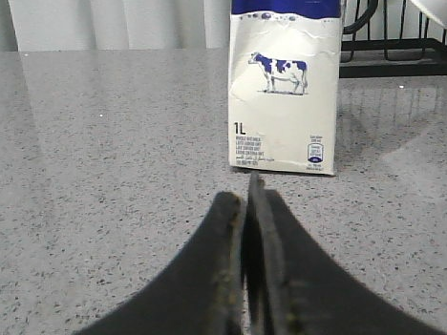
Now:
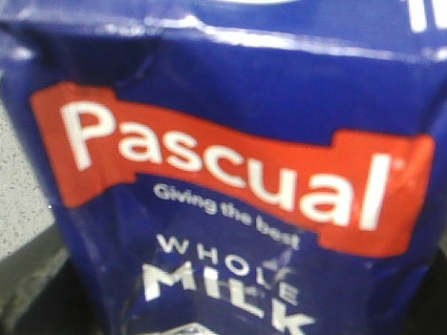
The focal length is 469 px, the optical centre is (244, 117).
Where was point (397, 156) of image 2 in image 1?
out of view
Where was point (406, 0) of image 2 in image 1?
out of view
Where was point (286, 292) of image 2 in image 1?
out of view
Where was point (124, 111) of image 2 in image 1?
out of view
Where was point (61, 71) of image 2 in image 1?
out of view
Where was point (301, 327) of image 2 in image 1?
out of view
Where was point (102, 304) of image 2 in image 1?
on the gripper
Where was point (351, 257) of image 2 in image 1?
out of view
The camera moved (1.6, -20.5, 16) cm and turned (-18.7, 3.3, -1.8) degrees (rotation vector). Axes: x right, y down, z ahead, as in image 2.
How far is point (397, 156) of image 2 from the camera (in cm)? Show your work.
Same point in image 1: out of view, so can't triangulate
Estimated depth ≈ 5.6 cm
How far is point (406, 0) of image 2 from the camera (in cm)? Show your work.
Same point in image 1: out of view, so can't triangulate
Estimated depth ≈ 5.4 cm
